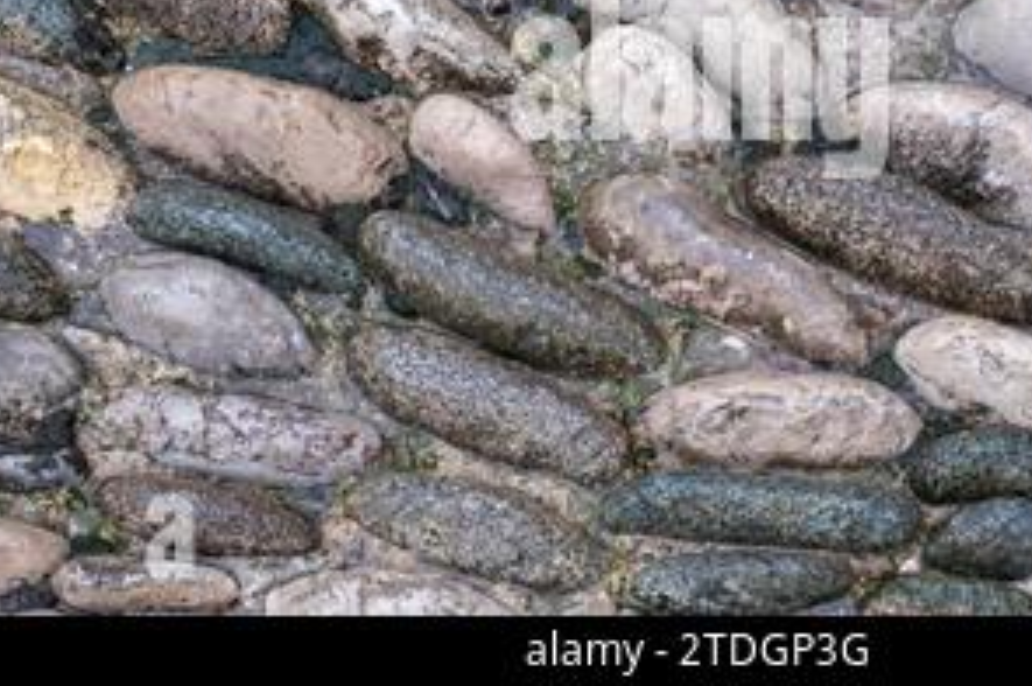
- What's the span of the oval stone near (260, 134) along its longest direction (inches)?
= 3.7
